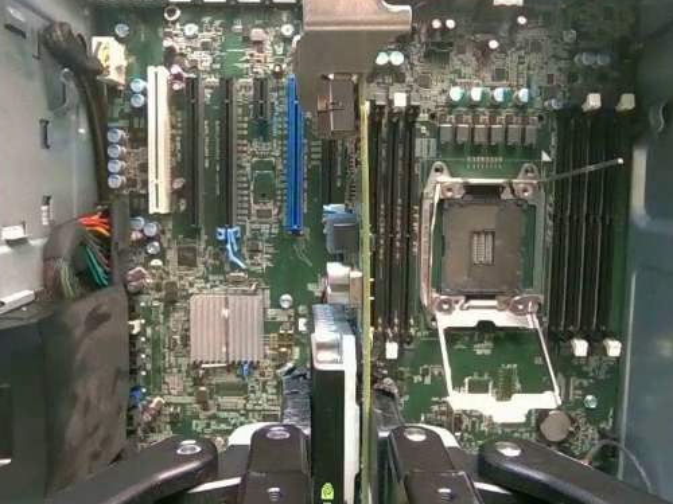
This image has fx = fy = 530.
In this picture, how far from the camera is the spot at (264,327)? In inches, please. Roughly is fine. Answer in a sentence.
The spot at (264,327) is at a depth of 13 in.
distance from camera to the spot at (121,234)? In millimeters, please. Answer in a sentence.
The spot at (121,234) has a depth from the camera of 308 mm.
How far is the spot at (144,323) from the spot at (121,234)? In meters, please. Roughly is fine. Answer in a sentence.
The real-world distance between the spot at (144,323) and the spot at (121,234) is approximately 0.06 m.
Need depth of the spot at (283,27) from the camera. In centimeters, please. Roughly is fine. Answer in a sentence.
The camera sees the spot at (283,27) at a depth of 31 cm.
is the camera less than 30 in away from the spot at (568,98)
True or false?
true
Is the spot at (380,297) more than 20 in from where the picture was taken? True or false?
false
